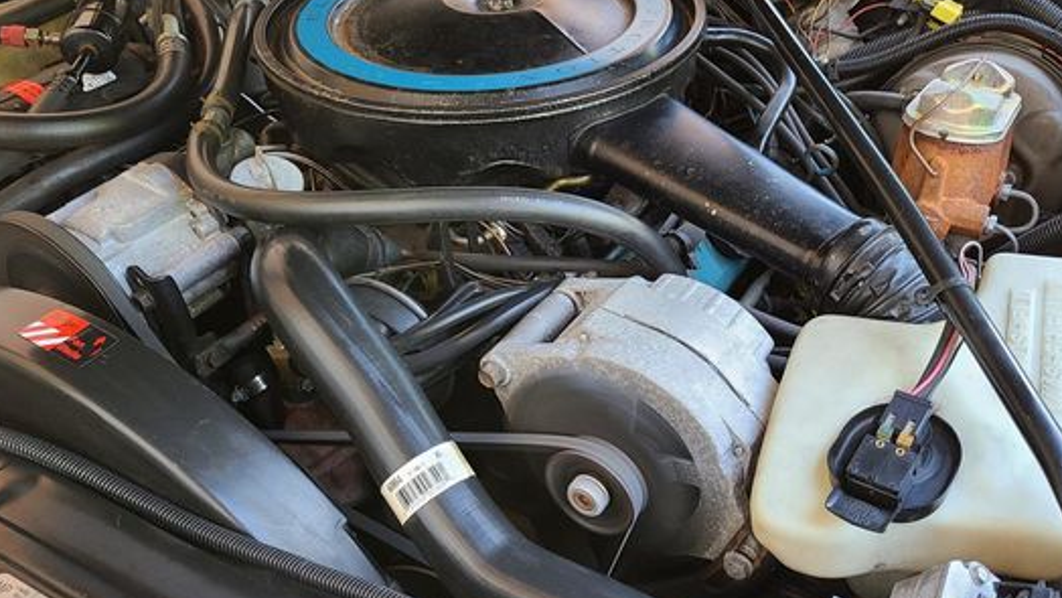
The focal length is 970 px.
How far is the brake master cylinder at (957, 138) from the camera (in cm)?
85.5
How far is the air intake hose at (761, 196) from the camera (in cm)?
76.5
